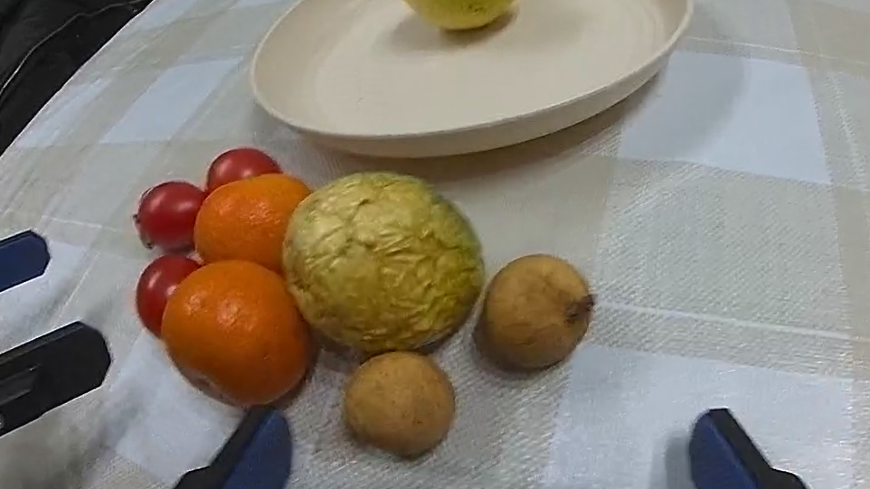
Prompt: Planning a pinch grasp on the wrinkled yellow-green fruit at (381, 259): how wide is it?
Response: Roughly 4.8 cm

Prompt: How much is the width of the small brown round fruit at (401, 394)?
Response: Roughly 2.5 cm

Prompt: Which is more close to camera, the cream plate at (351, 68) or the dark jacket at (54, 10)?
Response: The cream plate

